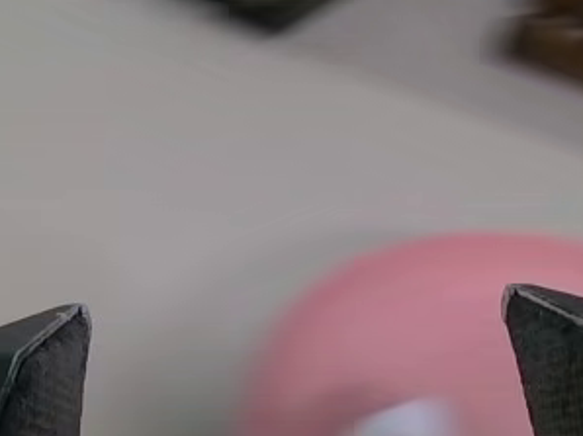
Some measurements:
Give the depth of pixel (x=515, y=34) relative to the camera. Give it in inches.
about 17.9 in
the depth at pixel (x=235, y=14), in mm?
about 430 mm
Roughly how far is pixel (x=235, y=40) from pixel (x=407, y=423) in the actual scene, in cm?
about 28.3 cm
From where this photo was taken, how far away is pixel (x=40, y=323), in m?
about 0.086 m
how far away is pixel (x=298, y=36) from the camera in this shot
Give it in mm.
about 435 mm
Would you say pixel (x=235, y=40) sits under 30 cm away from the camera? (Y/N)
N
